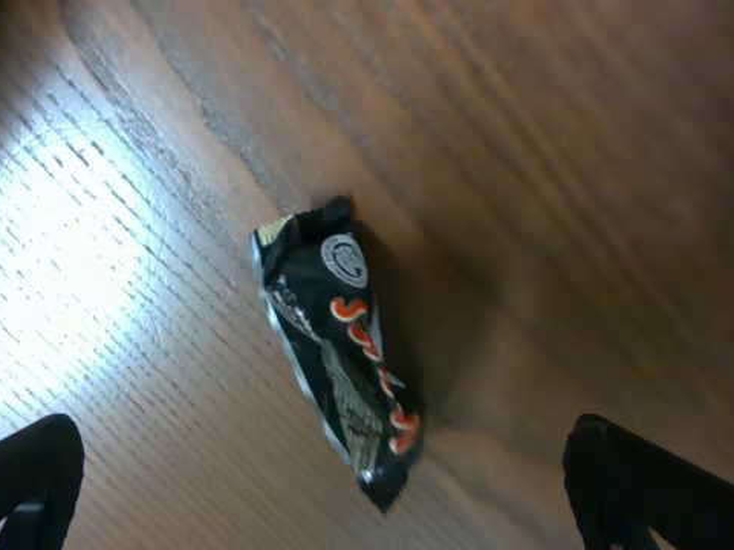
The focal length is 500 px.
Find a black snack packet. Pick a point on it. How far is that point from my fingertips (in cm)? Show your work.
Where the fingertips would meet: pixel (320, 454), depth ≈ 9.5 cm
Black snack packet: pixel (311, 265), depth ≈ 12.5 cm
Ahead = object depth − fingertip depth = 12.5 − 9.5 = 3.0 cm
Right of the fingertips ≈ -0.2 cm
Down from the fingertips ≈ -3.7 cm
Straight-line distance = √(ahead² + right² + down²) = √(3.0² + (-0.2)² + (-3.7)²) = 4.8 cm
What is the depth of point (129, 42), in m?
0.135
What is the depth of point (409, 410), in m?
0.138
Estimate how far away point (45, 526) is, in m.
0.082
